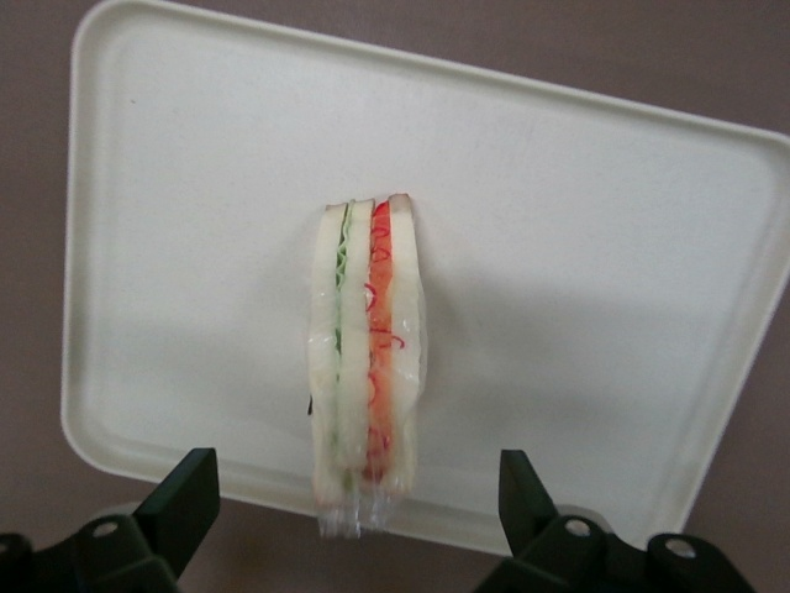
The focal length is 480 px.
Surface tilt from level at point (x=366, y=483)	4 degrees
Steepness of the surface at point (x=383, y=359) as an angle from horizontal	28 degrees
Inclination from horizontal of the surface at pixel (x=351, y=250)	50 degrees
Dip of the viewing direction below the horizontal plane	77 degrees
